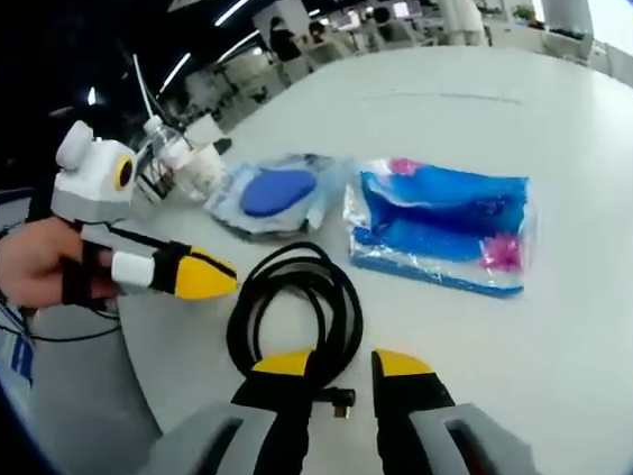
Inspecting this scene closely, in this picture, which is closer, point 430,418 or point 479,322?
point 430,418

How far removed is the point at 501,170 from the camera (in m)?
0.164

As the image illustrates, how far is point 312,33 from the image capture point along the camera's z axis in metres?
1.857

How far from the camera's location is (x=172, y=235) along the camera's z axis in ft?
1.197

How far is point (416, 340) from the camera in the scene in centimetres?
12.0

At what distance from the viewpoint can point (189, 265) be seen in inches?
5.96

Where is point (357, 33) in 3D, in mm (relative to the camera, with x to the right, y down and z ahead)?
(489, -2848, 2360)

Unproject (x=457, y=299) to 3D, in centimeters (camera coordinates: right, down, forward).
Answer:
(8.5, 3.8, 12.4)

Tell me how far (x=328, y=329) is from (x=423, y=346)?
63 millimetres

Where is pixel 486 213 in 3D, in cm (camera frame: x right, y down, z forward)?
(11.0, -1.6, 12.6)

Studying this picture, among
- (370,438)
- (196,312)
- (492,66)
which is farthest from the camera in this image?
(492,66)

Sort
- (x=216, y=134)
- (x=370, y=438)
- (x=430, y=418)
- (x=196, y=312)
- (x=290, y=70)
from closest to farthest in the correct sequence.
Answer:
(x=430, y=418) < (x=370, y=438) < (x=196, y=312) < (x=216, y=134) < (x=290, y=70)

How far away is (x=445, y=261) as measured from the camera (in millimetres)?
139

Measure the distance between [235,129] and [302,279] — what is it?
65.0 centimetres

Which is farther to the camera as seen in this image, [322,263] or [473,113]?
[473,113]

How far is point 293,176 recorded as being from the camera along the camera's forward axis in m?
0.271

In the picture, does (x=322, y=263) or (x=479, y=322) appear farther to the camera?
(x=322, y=263)

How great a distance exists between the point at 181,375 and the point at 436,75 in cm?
63.2

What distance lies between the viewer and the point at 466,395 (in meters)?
0.086

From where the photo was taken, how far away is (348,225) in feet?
0.572

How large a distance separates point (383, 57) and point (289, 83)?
3322 mm

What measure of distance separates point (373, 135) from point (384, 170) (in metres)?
0.124

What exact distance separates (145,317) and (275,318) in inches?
9.16
